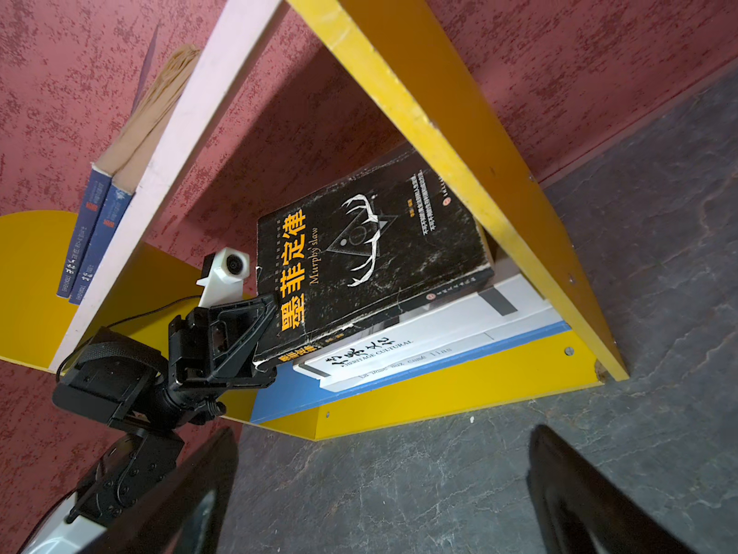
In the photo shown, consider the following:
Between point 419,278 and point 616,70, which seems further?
point 616,70

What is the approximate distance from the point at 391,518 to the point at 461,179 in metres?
0.446

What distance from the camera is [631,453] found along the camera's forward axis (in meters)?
0.283

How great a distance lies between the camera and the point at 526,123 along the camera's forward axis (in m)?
0.441

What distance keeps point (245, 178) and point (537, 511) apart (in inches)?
20.75

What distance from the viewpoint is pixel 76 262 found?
0.740ft

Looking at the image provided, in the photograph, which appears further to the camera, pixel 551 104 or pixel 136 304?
pixel 136 304

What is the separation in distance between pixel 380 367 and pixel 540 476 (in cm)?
24.0

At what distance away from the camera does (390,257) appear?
0.234 m

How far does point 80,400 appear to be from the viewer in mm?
289

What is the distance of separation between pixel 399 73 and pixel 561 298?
175 millimetres

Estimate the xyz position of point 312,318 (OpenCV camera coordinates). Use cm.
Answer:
(-4.5, 3.1, 25.4)

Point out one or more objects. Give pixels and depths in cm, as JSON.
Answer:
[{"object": "white books", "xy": [419, 336], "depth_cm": 26.9}]

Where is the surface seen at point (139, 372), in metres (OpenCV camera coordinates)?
(-0.222, 0.086, 0.310)

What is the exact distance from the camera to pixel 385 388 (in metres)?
0.525

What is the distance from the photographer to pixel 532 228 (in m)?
0.211

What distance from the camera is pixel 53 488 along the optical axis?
60.4cm

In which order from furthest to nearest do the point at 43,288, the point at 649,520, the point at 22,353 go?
the point at 43,288 → the point at 22,353 → the point at 649,520
